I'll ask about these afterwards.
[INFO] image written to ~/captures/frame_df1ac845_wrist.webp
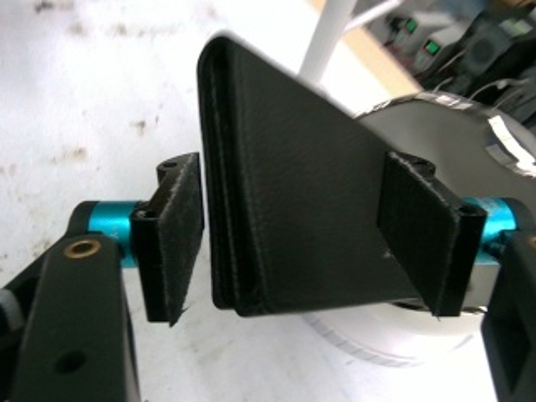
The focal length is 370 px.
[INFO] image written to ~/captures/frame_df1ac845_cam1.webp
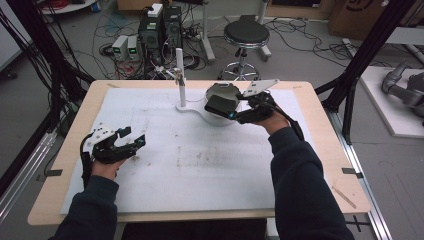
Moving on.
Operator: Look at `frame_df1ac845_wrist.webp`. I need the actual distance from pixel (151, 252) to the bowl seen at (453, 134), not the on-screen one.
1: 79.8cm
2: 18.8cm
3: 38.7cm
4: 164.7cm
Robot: 2
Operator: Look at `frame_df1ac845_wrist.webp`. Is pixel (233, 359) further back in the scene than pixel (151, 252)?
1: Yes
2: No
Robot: 1
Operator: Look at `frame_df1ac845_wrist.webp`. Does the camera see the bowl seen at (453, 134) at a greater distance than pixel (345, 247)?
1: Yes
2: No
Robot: 1
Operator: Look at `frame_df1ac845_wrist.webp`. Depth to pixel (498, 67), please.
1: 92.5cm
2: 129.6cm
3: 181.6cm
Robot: 2
